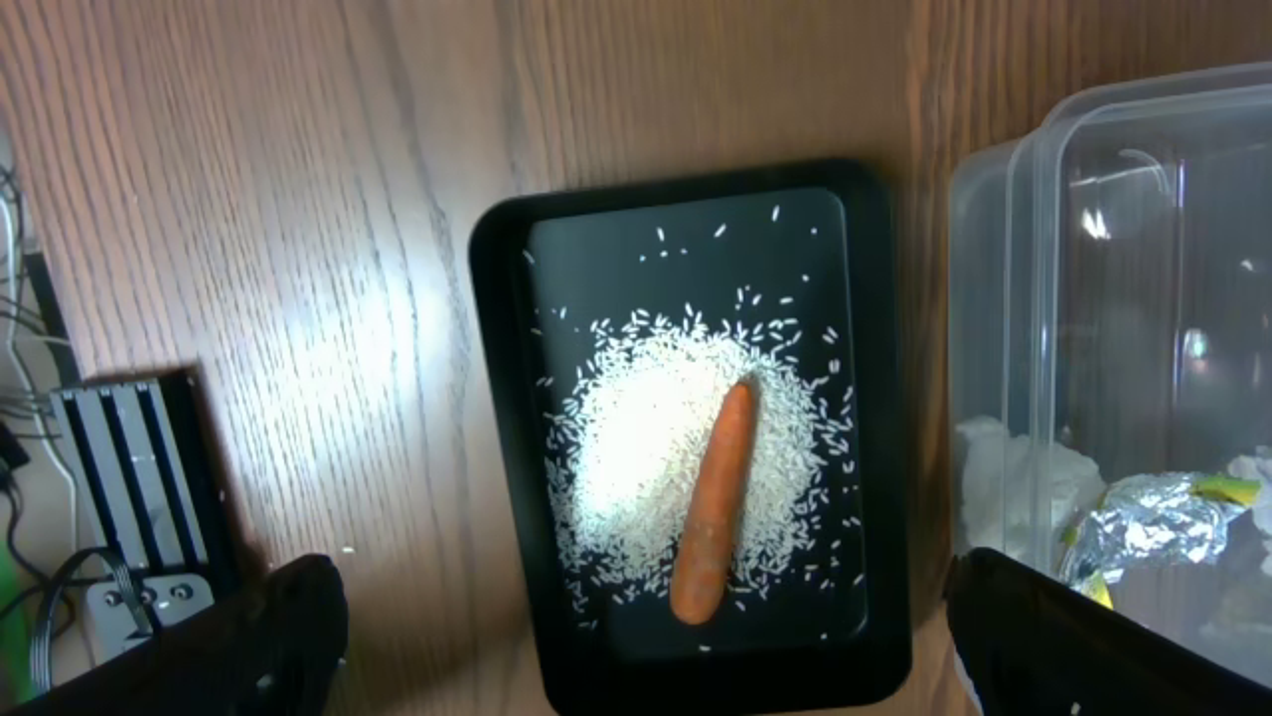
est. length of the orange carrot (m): 0.131
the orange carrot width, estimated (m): 0.027
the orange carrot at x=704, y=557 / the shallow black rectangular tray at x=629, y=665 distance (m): 0.092
